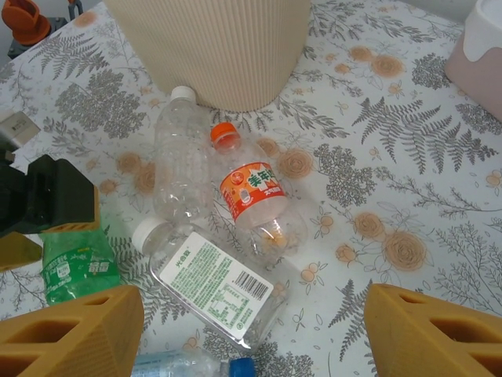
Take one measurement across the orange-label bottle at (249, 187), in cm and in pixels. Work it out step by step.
Real span ≈ 5.4 cm
Edges: (225, 199), (275, 175)
Apparent span = √((275 − 225)² + (199 − 175)²) = 55 px
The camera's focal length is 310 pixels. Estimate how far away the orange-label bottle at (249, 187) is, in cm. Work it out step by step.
Depth = focal length × real span ÷ apparent span = 310 × 5.4 ÷ 55 = 30.4 cm
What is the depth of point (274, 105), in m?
0.406
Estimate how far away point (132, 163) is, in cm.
38.9
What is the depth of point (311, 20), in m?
0.470
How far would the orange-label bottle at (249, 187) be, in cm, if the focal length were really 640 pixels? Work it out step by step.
Depth = focal length × real span ÷ apparent span = 640 × 5.4 ÷ 55 = 62.8 cm
